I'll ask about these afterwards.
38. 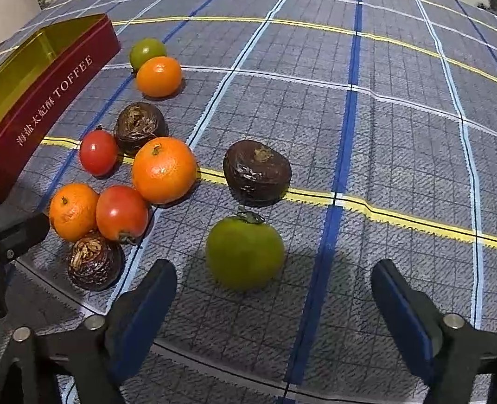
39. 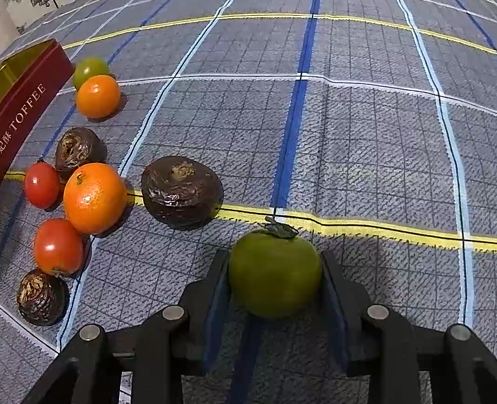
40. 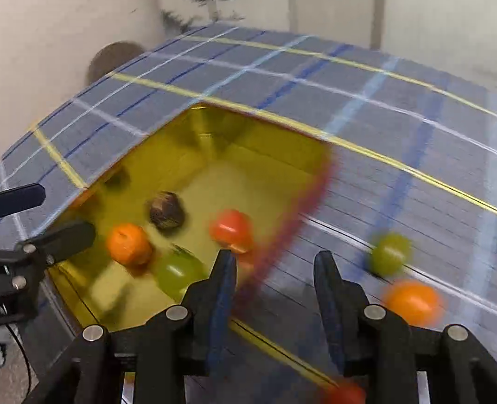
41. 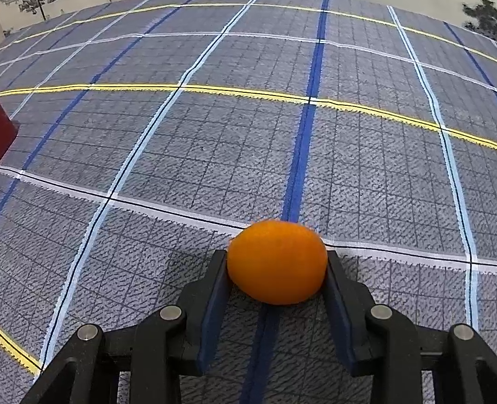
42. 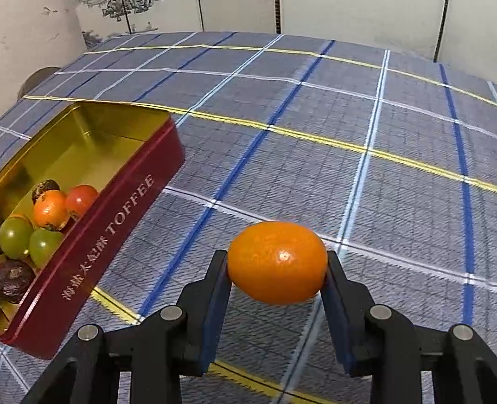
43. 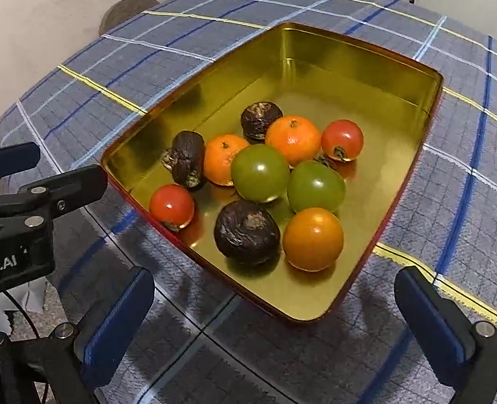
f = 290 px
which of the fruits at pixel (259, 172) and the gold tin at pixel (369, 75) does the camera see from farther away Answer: The gold tin, by depth.
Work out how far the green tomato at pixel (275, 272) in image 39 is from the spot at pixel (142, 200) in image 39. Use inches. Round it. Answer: ~4 inches
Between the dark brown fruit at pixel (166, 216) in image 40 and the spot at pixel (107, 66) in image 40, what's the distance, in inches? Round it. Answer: Estimated: 64 inches.
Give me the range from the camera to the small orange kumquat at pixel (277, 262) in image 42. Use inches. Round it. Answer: That's 4 inches.
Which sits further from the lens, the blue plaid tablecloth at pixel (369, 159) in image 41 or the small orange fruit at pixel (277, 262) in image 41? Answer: Probably the blue plaid tablecloth.
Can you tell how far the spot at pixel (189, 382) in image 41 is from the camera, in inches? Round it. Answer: Looks like 4 inches.
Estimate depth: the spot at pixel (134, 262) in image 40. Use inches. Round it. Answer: Approximately 9 inches.
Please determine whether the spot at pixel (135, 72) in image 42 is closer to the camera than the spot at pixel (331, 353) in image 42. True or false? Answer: false
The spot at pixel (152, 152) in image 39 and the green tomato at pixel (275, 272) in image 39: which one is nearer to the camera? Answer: Should be the green tomato at pixel (275, 272) in image 39.
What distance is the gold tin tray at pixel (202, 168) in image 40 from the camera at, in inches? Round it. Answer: About 12 inches from the camera.
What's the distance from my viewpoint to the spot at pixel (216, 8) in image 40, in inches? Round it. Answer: Somewhere near 49 inches.
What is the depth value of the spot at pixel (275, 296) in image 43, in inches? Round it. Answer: It's roughly 6 inches from the lens.
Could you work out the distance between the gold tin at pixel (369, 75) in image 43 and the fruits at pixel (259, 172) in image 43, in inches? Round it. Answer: Somewhere around 7 inches.
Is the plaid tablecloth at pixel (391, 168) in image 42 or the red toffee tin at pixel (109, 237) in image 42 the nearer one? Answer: It looks like the red toffee tin is nearer.
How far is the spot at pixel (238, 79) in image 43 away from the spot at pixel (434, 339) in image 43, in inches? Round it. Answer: Roughly 10 inches.
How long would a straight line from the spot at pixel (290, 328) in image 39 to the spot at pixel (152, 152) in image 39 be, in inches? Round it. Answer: I get 5 inches.
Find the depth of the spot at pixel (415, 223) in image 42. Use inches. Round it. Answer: Depth: 8 inches.
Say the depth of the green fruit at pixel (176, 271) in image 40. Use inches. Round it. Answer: That's 8 inches.
